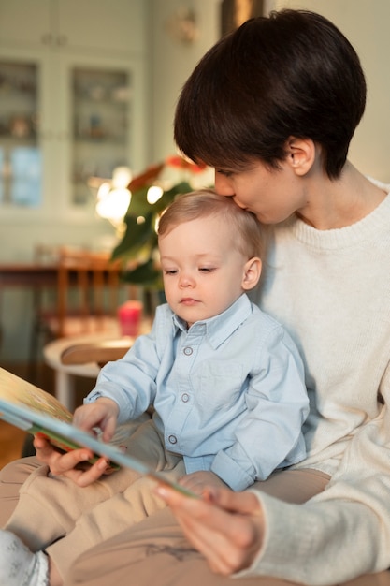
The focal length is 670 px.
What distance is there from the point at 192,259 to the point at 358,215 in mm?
290

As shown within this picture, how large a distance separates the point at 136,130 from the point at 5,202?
1087mm

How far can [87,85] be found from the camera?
4.90 m

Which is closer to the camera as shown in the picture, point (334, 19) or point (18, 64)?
point (334, 19)

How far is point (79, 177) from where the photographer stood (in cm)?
492

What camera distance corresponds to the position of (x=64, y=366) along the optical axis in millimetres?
2131

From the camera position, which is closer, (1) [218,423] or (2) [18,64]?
(1) [218,423]

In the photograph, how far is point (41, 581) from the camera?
938 mm

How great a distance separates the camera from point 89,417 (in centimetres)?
102

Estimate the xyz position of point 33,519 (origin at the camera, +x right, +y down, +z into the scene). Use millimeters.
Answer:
(-247, 345, 1021)

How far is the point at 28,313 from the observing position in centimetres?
487

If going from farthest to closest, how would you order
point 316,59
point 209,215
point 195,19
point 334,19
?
point 195,19
point 334,19
point 209,215
point 316,59

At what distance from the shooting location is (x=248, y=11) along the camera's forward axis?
2518 millimetres

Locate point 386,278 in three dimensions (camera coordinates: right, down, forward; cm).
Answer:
(31, -2, 108)

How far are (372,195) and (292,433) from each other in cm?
42

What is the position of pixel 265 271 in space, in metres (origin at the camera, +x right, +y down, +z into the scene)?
(0.13, -0.04, 1.29)

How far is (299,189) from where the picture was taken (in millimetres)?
1097

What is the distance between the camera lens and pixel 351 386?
43.8 inches

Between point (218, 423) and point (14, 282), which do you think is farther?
point (14, 282)

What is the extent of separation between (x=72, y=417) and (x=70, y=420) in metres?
0.03

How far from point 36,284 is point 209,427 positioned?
2.79 meters

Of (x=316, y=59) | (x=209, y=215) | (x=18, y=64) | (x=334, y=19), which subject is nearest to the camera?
(x=316, y=59)

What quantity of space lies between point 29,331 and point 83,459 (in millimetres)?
4016
